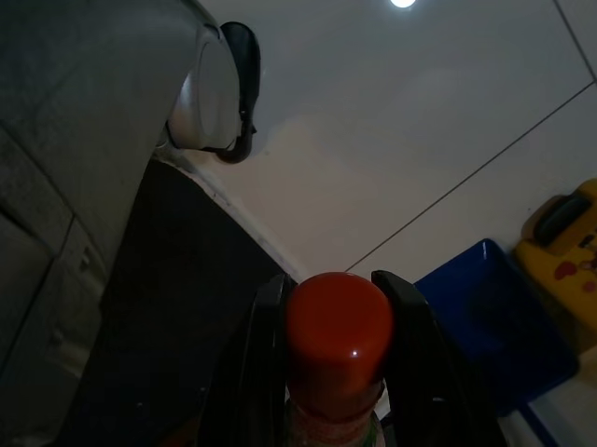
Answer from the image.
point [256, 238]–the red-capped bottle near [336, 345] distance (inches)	23.7
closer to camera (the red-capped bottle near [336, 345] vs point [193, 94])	red-capped bottle near [336, 345]
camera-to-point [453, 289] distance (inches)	28.2
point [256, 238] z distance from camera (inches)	26.5
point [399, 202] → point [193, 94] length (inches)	19.4
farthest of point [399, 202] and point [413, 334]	point [399, 202]
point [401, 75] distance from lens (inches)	22.7
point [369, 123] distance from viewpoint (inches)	23.8
